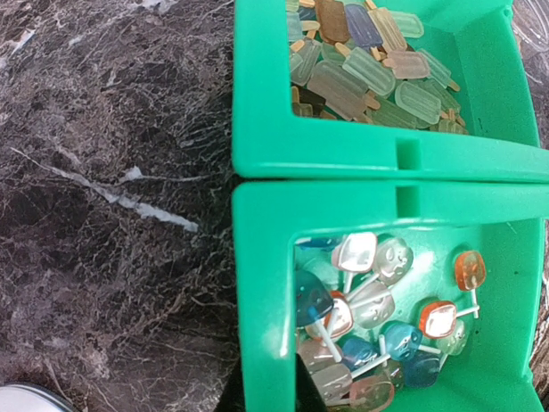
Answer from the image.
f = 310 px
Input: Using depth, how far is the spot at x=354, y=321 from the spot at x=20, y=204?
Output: 181 millimeters.
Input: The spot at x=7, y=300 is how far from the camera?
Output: 116 millimeters.
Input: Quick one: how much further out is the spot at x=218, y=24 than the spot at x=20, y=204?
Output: 32 millimeters.
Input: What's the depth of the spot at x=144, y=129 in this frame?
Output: 141 millimeters.
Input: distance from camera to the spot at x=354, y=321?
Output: 136 millimeters.
